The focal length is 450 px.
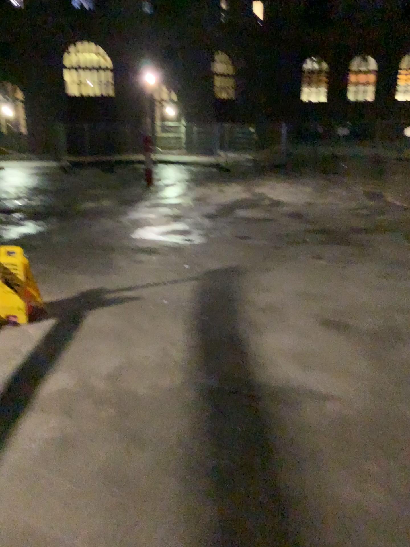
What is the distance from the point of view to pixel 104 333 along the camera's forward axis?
368 cm

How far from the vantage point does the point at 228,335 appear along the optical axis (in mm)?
3621

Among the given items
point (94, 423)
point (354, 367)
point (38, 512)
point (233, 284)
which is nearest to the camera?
point (38, 512)

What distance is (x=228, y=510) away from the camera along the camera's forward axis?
6.63 feet

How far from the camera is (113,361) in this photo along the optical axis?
327cm

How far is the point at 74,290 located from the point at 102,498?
278 centimetres

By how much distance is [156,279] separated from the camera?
4934 mm

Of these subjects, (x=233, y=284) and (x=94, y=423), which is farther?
(x=233, y=284)

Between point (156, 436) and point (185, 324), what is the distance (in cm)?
140

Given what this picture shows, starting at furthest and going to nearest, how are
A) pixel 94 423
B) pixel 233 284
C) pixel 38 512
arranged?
pixel 233 284
pixel 94 423
pixel 38 512

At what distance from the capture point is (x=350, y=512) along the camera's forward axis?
200 centimetres

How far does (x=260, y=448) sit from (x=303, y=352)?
42.9 inches

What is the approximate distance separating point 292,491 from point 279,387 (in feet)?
2.81

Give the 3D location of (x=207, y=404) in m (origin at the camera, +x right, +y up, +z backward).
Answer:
(0.02, -0.83, -2.77)

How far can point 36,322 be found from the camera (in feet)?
12.7

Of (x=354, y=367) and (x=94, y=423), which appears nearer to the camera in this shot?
(x=94, y=423)

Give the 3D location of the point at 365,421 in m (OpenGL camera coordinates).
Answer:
(0.92, -0.88, -2.60)

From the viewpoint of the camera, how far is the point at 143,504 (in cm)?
206

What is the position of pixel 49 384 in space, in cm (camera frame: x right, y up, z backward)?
(-102, -77, -299)

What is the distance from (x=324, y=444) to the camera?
242 centimetres

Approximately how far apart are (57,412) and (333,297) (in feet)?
9.07

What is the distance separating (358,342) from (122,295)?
89.0 inches
